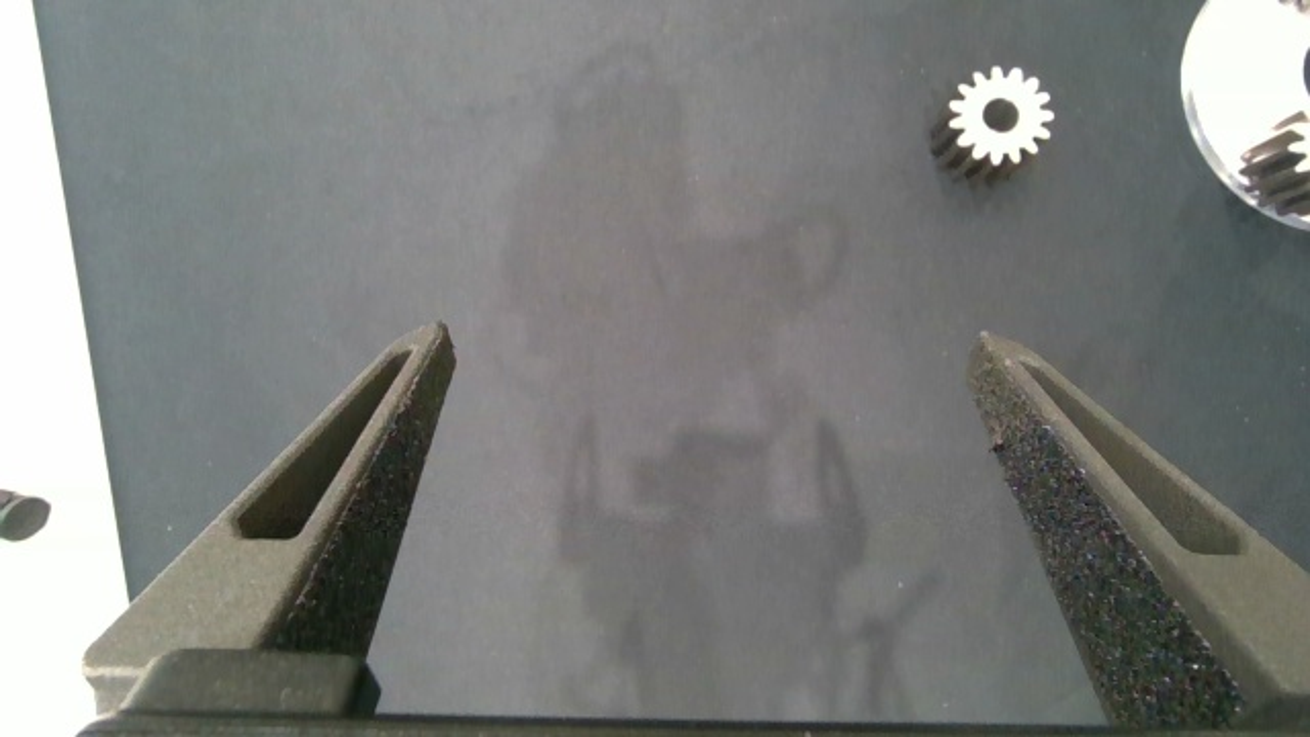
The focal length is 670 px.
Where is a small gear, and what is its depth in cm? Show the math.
Pixel: (989, 132)
Endpoints: (953, 100), (1037, 152)
Apparent size = sqrt((1037 - 953)^2 + (152 - 100)^2) = 99 px
Physical size ≈ 4.0 cm
Distance from the camera = focal length * physical size / apparent size = 670 * 4.0 / 99 = 27.1 cm
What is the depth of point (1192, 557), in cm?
7.6
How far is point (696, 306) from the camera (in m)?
0.304
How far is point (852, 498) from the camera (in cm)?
29.3
